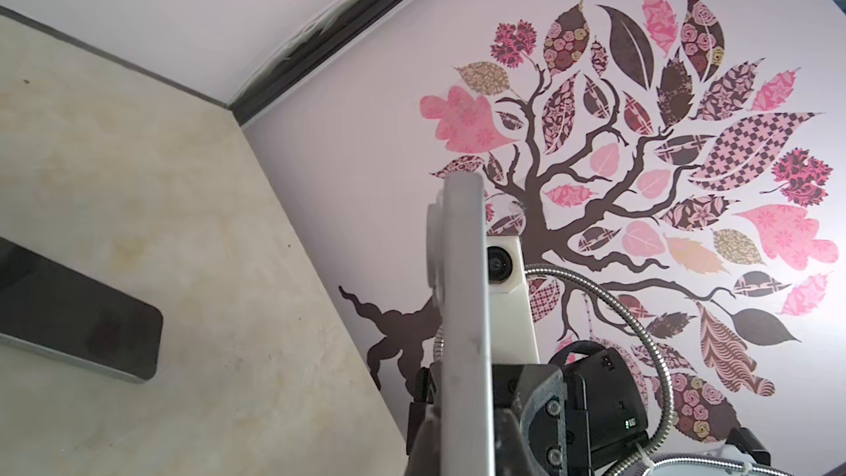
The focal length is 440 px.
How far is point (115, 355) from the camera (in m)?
0.355
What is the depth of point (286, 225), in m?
0.743
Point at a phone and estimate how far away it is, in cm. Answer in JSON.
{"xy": [16, 298], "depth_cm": 31.3}
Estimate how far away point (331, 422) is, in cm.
56.0
